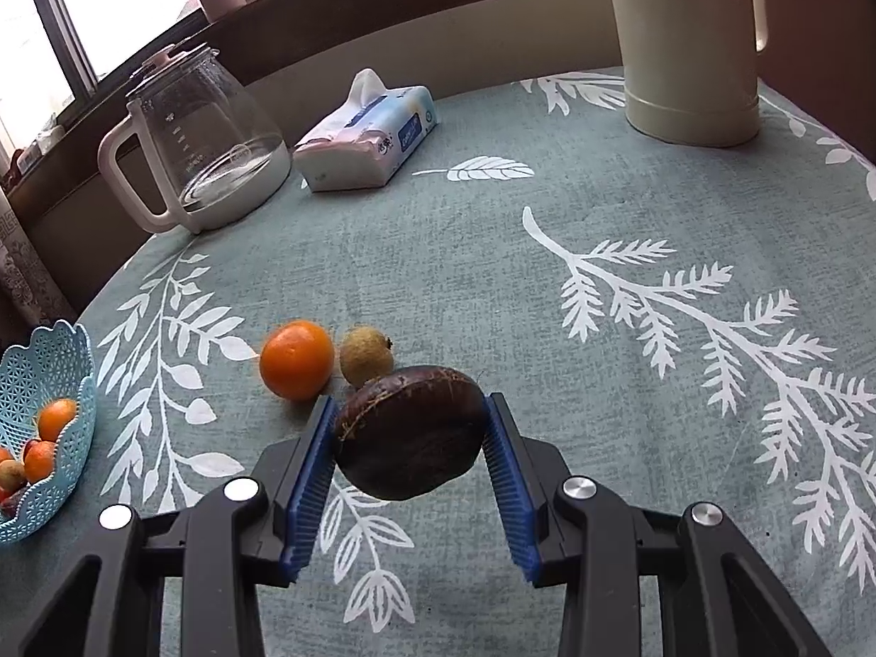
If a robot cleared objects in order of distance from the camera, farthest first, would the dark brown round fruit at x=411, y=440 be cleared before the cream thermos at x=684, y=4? no
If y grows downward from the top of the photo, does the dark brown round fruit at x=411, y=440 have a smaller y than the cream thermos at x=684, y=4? no
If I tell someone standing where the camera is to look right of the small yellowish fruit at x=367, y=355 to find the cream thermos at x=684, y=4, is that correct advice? yes
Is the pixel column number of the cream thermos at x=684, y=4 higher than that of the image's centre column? yes
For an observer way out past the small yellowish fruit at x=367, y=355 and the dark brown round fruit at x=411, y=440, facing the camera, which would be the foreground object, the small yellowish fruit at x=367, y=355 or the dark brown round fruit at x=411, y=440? the small yellowish fruit
